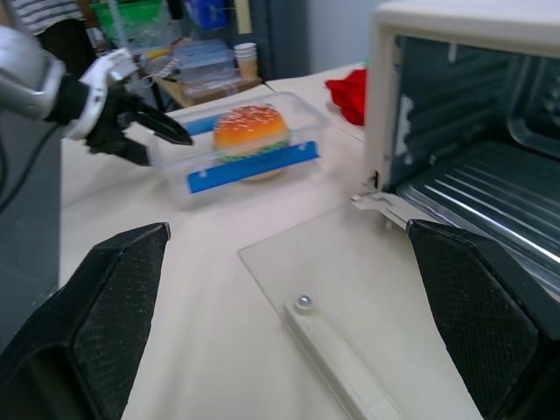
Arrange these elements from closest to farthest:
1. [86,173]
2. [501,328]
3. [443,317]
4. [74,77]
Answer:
1. [501,328]
2. [443,317]
3. [74,77]
4. [86,173]

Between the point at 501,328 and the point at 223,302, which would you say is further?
the point at 223,302

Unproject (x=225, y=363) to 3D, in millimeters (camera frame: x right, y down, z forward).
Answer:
(-34, 108, 238)

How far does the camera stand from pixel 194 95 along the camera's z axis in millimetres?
1108

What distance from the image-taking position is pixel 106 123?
1.186 ft

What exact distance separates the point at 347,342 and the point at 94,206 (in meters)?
0.34

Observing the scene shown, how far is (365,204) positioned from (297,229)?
72 millimetres

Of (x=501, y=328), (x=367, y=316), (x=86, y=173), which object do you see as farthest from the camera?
(x=86, y=173)

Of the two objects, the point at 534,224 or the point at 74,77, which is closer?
the point at 534,224

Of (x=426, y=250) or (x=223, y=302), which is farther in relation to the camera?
(x=223, y=302)

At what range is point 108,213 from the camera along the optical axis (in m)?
0.40

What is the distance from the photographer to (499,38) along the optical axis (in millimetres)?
189

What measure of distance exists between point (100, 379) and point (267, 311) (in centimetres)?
21.5

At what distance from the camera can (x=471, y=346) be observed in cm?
7.1

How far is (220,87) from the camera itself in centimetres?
111.3

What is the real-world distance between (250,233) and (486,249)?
28.8 centimetres

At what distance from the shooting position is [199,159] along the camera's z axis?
35.7 centimetres

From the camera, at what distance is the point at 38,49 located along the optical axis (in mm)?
328

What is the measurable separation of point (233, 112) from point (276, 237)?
17.0 centimetres

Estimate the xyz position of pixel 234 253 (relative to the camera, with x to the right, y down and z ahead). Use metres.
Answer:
(-0.038, 0.043, 0.329)

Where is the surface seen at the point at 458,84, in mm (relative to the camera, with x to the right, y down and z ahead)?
(165, -111, 309)

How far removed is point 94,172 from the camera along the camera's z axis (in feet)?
1.58

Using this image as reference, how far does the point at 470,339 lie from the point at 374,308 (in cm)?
19.5
